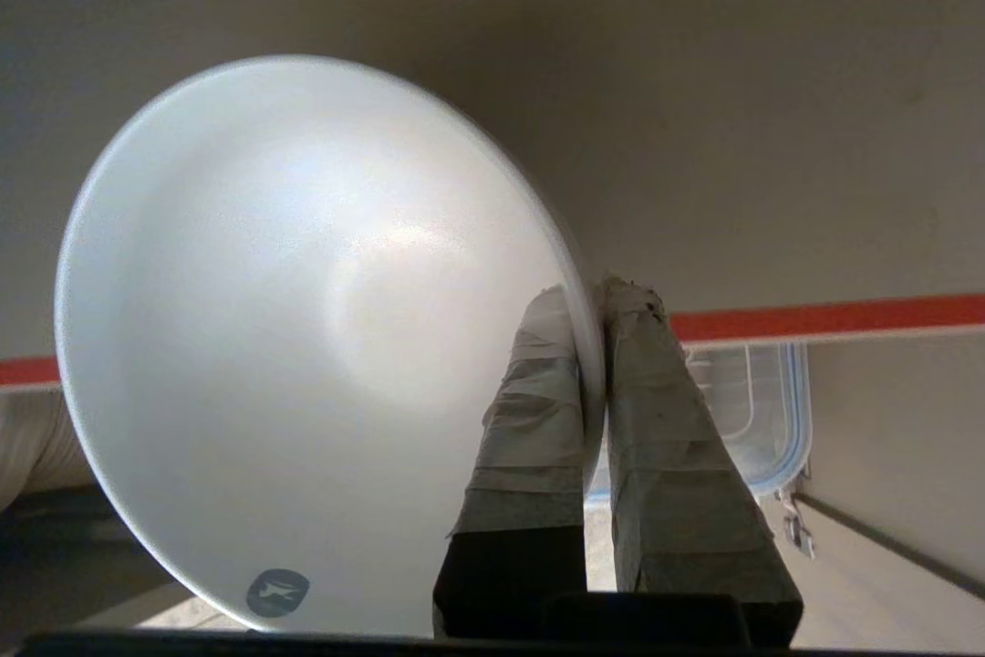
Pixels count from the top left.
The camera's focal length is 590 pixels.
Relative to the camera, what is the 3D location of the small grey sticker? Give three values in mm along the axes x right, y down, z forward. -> (-60, 61, 134)
